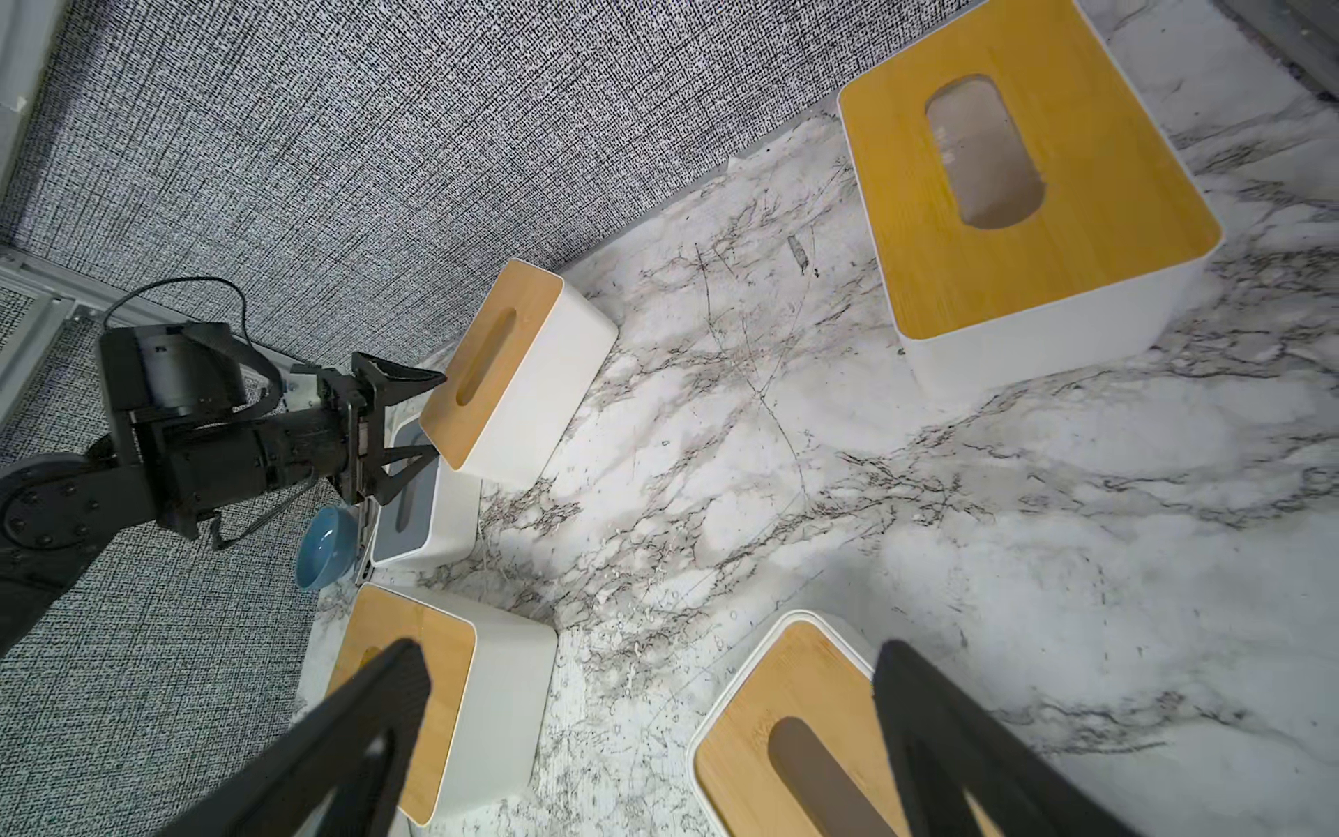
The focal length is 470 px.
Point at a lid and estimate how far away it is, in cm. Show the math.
Location: (509, 321)
Endpoints: (437, 447), (538, 268)
Apparent span = √((538 - 437)² + (447 - 268)²) = 206 px
Actual span ≈ 20.3 cm
Depth = focal length × actual span / apparent span = 470 × 20.3 / 206 = 46.3 cm
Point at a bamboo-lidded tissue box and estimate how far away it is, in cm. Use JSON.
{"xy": [1043, 224], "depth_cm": 23.9}
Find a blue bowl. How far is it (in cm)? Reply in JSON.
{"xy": [328, 553], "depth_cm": 73.7}
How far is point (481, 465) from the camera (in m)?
0.47
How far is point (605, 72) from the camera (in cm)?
46.3
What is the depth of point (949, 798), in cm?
7.9
